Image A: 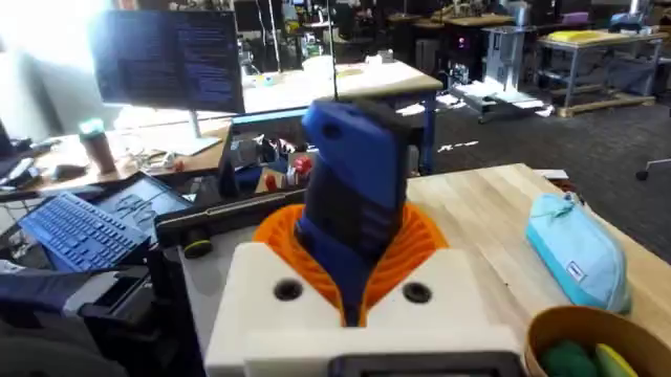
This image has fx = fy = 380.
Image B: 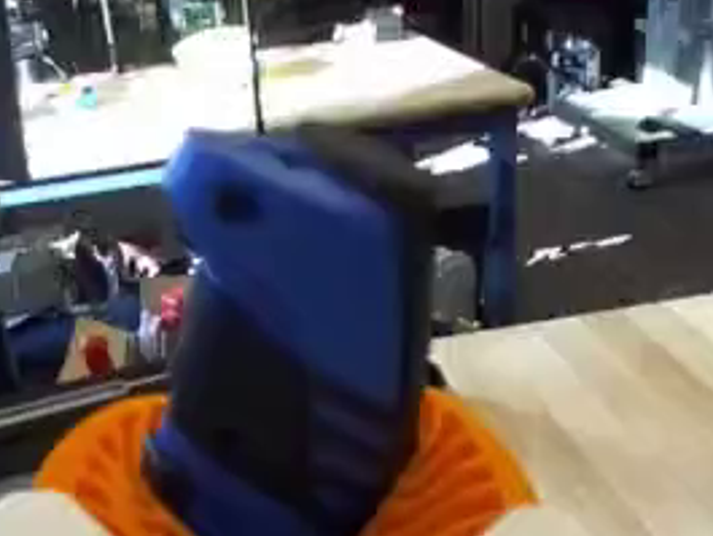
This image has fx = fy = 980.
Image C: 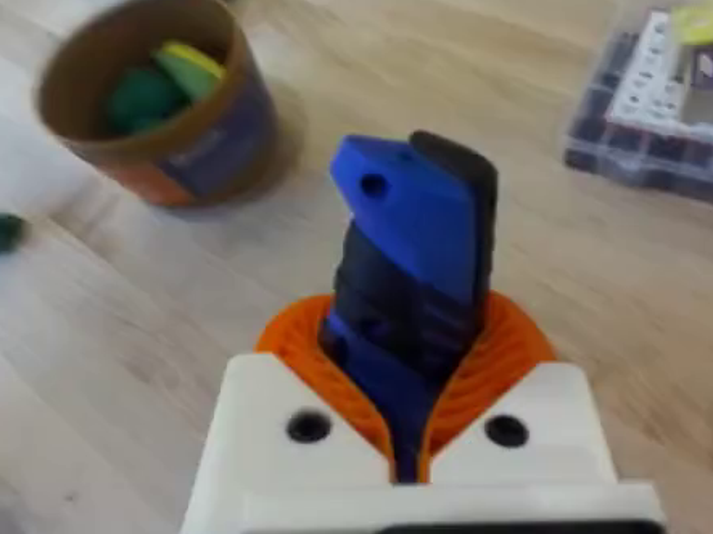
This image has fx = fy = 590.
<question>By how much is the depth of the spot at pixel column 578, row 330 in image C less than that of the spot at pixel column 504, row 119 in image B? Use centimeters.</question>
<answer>166.8 centimetres</answer>
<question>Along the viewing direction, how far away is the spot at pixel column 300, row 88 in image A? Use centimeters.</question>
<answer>200.2 centimetres</answer>
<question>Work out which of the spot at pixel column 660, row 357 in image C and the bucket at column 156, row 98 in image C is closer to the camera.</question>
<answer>The spot at pixel column 660, row 357 in image C</answer>
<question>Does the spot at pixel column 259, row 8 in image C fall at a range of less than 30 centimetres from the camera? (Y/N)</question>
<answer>N</answer>
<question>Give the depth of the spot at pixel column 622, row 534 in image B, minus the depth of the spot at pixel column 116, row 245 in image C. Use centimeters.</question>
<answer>29.0 centimetres</answer>
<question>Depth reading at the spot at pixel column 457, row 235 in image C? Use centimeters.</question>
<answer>14.1 centimetres</answer>
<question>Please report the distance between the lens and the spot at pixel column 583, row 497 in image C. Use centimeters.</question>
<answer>9.7 centimetres</answer>
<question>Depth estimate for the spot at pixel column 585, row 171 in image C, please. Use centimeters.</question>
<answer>37.1 centimetres</answer>
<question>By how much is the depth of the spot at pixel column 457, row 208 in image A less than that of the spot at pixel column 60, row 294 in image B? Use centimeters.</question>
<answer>139.2 centimetres</answer>
